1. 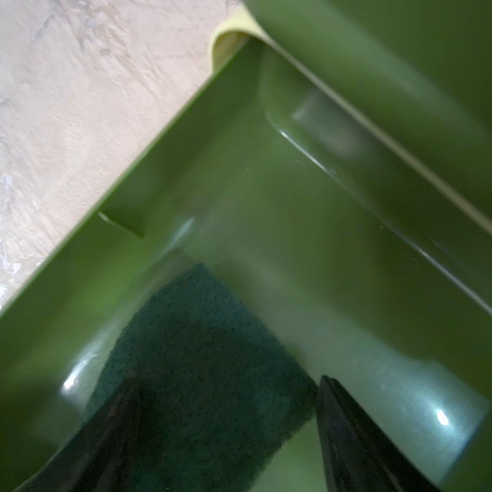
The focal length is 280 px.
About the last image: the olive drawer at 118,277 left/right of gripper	left
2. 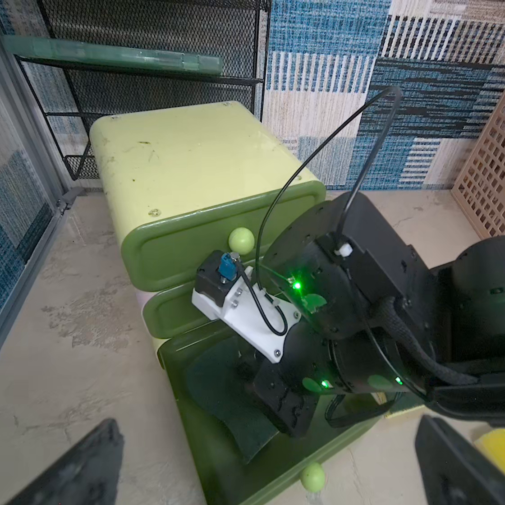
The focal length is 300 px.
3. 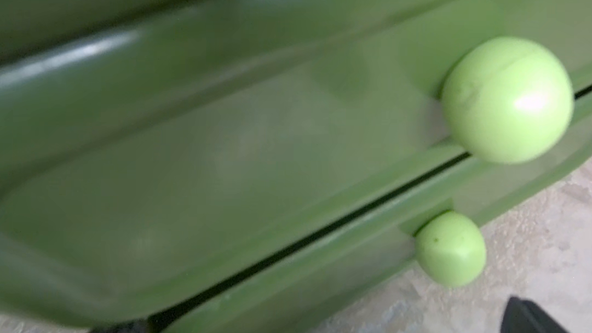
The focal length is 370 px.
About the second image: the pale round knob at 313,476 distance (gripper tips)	26 centimeters
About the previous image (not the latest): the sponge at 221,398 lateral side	left
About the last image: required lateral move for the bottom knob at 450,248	right
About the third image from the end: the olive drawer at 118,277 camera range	12 centimeters
